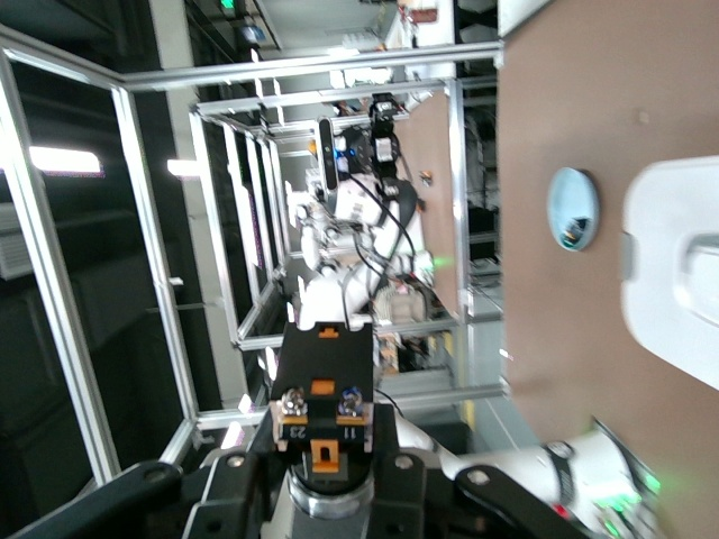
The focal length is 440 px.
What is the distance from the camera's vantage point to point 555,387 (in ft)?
3.865

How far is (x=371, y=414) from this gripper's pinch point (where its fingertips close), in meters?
0.047

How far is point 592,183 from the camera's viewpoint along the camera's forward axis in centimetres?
89.5

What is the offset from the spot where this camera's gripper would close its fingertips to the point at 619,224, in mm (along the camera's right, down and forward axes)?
(504, -150, 663)

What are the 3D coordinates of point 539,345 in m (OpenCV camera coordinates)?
(0.513, 0.214, 1.252)

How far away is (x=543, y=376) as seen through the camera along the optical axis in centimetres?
124.7

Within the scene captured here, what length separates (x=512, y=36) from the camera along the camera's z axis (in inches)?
48.09

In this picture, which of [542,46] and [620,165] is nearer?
[620,165]

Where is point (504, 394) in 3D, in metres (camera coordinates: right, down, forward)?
(0.520, 0.450, 1.580)

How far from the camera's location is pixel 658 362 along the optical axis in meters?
0.753

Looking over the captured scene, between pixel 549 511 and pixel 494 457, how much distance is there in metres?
0.939

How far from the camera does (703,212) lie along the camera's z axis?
1.438ft

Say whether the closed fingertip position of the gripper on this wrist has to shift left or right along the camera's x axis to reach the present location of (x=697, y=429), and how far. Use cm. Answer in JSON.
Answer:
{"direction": "right", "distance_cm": 53.9}

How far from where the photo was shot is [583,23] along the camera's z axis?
2.878 feet

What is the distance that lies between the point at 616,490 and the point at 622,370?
0.239m

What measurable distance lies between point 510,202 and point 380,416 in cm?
133.7

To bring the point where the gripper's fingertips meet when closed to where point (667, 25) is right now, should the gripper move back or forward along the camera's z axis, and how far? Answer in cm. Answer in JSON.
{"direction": "forward", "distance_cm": 49.7}

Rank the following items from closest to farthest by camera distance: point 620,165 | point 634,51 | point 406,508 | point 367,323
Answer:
point 406,508
point 367,323
point 634,51
point 620,165

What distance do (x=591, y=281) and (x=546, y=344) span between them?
1.049 feet

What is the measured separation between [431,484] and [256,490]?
0.046 meters

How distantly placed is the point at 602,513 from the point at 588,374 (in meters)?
0.284

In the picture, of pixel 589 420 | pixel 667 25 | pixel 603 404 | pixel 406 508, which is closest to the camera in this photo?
pixel 406 508

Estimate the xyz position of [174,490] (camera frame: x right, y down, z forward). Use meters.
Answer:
(-0.047, 0.055, 0.108)

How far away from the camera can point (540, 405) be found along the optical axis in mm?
1286

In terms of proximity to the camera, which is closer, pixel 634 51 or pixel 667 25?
pixel 667 25

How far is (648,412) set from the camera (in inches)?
31.28

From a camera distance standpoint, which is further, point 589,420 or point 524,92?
point 524,92
